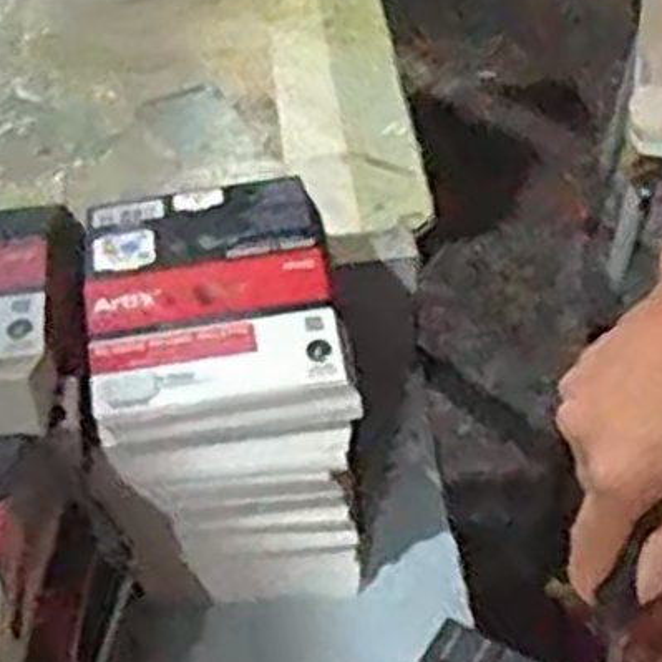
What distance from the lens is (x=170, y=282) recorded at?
0.51m

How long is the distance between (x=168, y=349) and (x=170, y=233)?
0.218 feet

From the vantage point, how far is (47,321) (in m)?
0.50

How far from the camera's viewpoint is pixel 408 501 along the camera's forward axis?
1.998ft

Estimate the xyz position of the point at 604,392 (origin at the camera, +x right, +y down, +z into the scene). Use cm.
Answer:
(9.1, 2.1, 41.3)

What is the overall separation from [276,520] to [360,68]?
0.31 m

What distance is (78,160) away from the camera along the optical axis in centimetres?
69.2

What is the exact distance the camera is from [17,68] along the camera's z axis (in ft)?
2.47

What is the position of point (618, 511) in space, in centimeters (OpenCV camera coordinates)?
(9.7, 6.1, 41.7)

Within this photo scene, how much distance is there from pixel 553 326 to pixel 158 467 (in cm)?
97.6

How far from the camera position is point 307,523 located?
1.773 ft

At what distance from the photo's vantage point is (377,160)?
26.68 inches

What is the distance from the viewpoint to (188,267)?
0.51 metres

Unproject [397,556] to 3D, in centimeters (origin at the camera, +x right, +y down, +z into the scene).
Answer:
(3.1, 10.7, 58.3)

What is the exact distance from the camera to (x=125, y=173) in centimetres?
68.1
